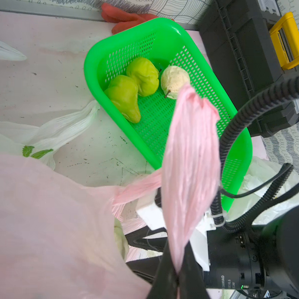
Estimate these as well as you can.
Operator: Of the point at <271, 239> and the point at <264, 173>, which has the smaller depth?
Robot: The point at <271, 239>
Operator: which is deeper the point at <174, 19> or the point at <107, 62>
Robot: The point at <174, 19>
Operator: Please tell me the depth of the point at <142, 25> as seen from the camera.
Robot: Approx. 31.7 centimeters
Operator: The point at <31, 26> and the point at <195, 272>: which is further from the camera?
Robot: The point at <31, 26>
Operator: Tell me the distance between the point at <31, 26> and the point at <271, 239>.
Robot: Approx. 46.0 centimeters
